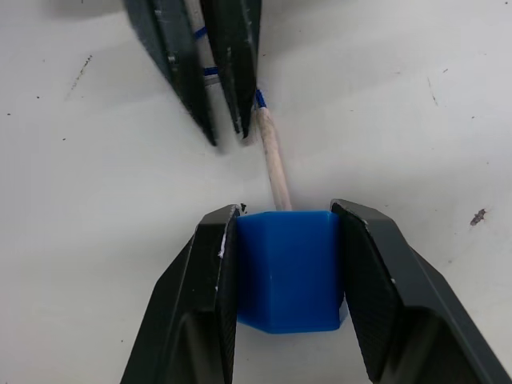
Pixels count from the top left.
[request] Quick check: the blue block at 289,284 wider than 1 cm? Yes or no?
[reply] yes
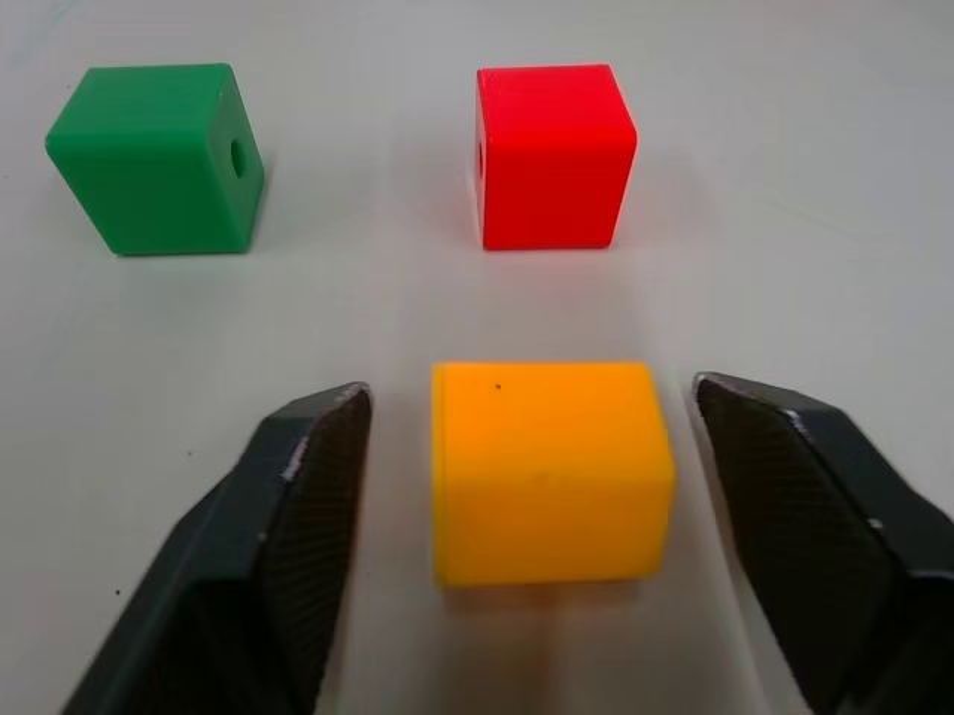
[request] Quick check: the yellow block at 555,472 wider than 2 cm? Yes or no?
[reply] yes
